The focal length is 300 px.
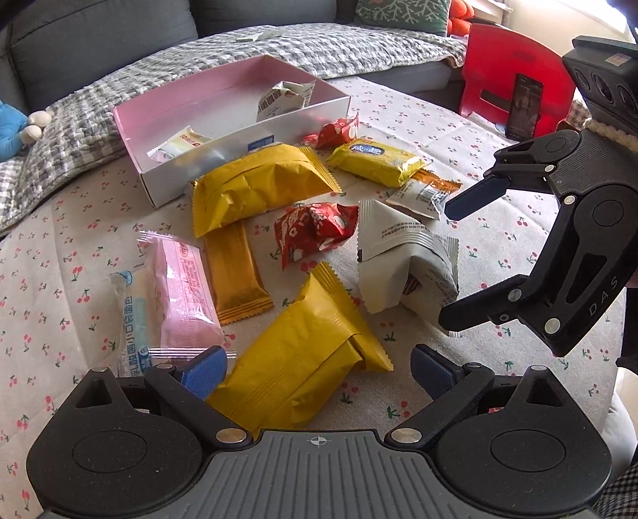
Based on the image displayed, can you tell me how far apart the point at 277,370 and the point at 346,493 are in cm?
9.5

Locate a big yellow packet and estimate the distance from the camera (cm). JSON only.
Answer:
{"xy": [259, 187], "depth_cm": 21.9}

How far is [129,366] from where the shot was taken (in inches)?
5.74

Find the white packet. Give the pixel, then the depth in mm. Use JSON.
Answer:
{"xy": [403, 260], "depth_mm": 153}

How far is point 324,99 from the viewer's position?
0.36m

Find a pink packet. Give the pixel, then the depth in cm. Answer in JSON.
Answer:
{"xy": [183, 295], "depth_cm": 16.5}

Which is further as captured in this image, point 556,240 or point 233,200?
point 233,200

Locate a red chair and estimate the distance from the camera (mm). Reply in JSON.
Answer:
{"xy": [496, 63], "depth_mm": 488}

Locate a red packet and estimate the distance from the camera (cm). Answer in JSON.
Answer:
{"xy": [314, 231], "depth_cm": 19.9}

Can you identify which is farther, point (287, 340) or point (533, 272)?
point (287, 340)

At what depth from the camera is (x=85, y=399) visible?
0.06 meters

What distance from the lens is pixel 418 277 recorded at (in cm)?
15.9

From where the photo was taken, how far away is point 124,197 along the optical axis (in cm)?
28.2

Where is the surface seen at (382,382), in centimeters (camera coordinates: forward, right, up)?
(16.4, 3.8, -7.2)

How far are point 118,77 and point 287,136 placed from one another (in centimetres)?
58.3

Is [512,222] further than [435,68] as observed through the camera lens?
No

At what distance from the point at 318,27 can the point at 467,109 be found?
1.859 feet

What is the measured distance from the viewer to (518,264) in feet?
0.71

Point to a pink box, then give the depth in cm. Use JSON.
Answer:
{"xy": [131, 132], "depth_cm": 33.2}

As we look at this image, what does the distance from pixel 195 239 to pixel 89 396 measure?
7.40 inches

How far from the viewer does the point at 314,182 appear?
0.23 meters

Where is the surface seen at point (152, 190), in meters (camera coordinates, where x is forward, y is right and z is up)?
(0.242, -0.155, 0.066)

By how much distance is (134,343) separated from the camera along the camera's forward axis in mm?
154
